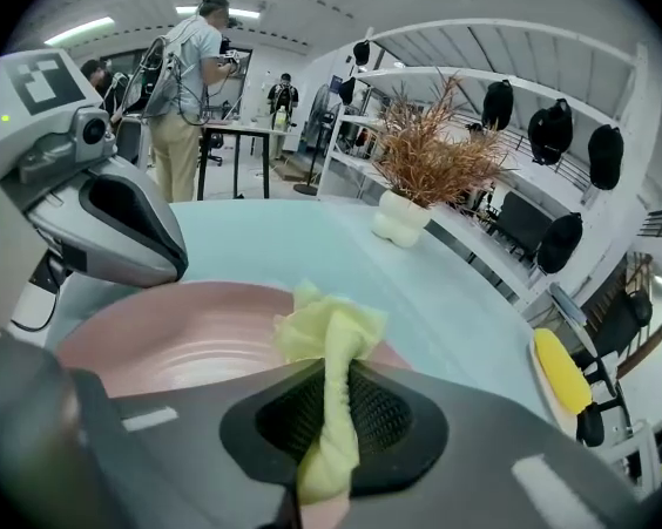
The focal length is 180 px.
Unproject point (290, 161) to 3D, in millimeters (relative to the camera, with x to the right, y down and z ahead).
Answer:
(-830, -2098, 3284)

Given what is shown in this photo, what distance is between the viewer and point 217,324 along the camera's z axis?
107 millimetres

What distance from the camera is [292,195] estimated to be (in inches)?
85.68

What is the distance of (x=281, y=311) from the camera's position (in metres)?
0.124

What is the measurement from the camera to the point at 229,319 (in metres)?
0.111

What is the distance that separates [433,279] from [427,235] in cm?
19.2

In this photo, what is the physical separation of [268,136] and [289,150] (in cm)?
303.2

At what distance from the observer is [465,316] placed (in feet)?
0.677

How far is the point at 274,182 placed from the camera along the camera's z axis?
2.413 m

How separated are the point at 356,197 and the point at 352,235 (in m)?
2.159

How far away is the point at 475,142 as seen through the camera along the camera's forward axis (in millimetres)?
154

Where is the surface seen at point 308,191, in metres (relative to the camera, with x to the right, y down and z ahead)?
(-0.320, -1.008, 2.352)

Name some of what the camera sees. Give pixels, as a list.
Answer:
- plate [175,337]
- cloth [329,324]

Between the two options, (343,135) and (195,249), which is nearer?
(195,249)

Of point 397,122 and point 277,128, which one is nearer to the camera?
point 397,122

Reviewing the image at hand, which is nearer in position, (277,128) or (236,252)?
(236,252)

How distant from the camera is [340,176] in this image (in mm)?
2426

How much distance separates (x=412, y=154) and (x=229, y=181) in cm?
266.6
